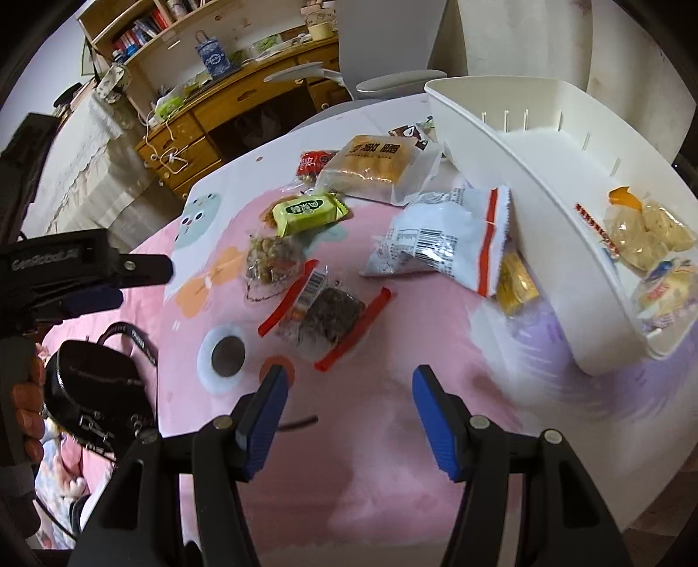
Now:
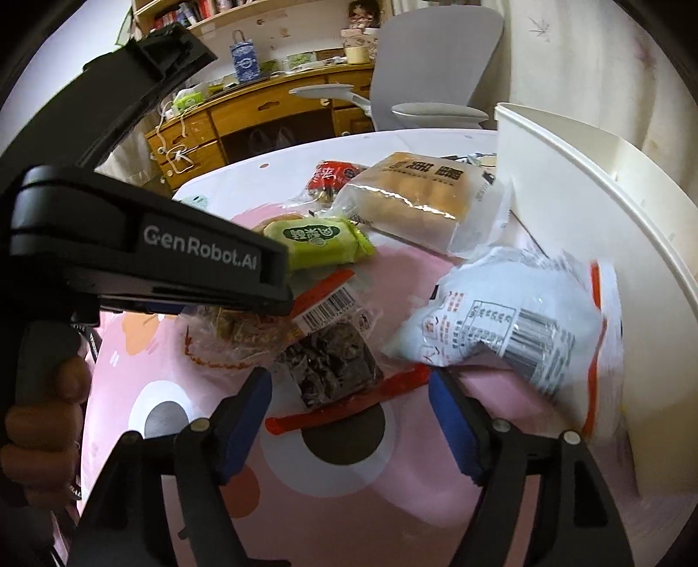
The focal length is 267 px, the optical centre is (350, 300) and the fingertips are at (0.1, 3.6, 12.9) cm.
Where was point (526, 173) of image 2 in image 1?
[452, 136]
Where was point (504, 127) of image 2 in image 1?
[431, 102]
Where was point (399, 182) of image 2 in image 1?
[357, 163]
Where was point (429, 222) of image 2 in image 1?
[377, 186]
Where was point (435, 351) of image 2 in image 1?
[387, 265]
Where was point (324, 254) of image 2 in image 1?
[315, 218]
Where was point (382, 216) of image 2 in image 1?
[349, 187]
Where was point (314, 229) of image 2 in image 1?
[306, 204]
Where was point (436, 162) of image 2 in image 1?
[382, 140]
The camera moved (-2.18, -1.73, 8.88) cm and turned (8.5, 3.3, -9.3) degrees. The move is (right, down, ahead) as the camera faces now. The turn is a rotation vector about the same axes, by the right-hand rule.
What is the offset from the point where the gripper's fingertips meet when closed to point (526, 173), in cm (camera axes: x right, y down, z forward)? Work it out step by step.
Same point in image 1: (452, 136)
Lens distortion: too large to triangulate
Estimated depth ~ 15.0 cm
Right of the camera ~ 13.2 cm
Down from the camera ~ -9.5 cm
From the fingertips = (right, down, depth) - fingertips = (13.2, -9.5, 15.0) - (0.1, 3.6, 12.9) = (13.1, -13.1, 2.1) cm
Between the fingers? no
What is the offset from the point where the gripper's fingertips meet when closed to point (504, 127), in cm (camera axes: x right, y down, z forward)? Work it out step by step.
Same point in image 1: (431, 102)
Lens distortion: too large to triangulate
Estimated depth ~ 15.1 cm
Right of the camera ~ 12.2 cm
Down from the camera ~ -13.7 cm
From the fingertips = (right, down, depth) - fingertips = (12.2, -13.7, 15.1) - (0.1, 3.6, 12.9) = (12.1, -17.3, 2.2) cm
Between the fingers? no
